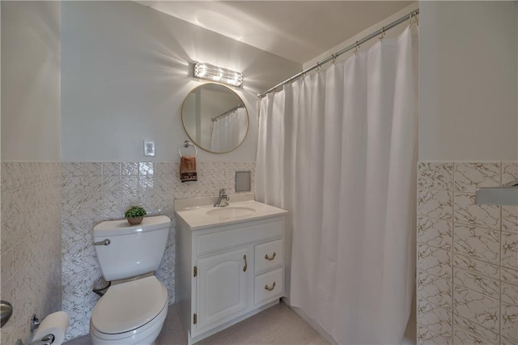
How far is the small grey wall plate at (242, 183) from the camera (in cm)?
203.5
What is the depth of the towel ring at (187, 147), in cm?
170.4
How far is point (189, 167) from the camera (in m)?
1.621
